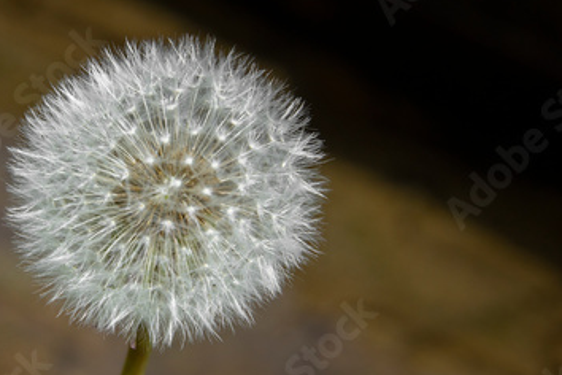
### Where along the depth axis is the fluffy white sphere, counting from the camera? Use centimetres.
22.4 cm.

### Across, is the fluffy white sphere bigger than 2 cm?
Yes.

